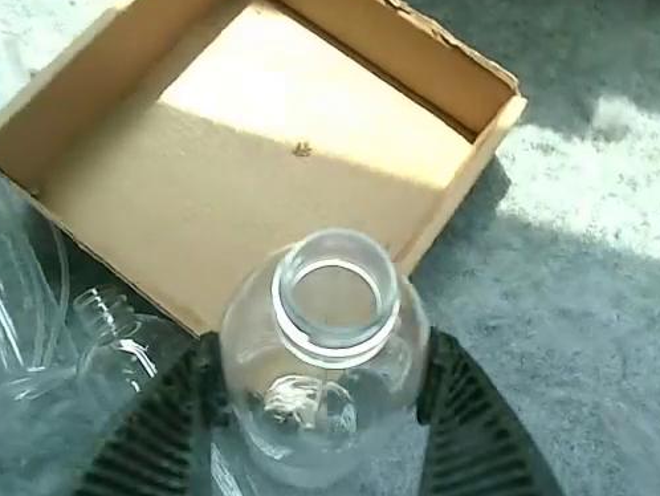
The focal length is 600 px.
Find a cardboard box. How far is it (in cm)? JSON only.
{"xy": [261, 101], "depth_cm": 27.7}
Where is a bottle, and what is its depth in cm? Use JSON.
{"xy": [325, 383], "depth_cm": 11.8}
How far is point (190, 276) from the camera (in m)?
0.251
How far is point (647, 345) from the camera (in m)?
0.257
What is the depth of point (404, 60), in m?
0.271
